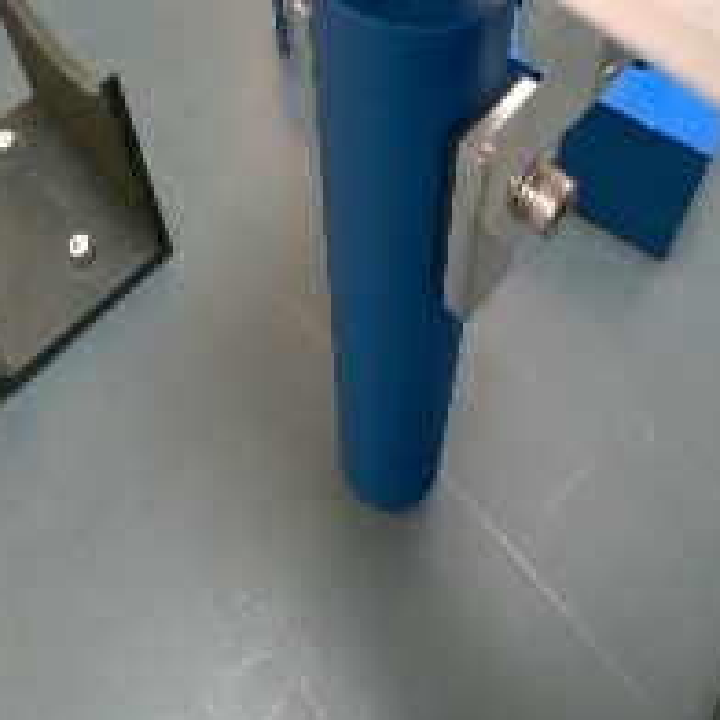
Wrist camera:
(1) In this picture, how far from the camera is the spot at pixel (674, 134)? Use metres.
Solution: 0.224
(2) In this picture, how far from the camera is the spot at pixel (479, 438)? Use metres.
Solution: 0.226
(3) In this picture, how far from the camera is the spot at pixel (438, 270)? Use metres.
Solution: 0.134
(4) In this picture, how far from the camera is the spot at pixel (494, 688)? Use metres.
Solution: 0.190
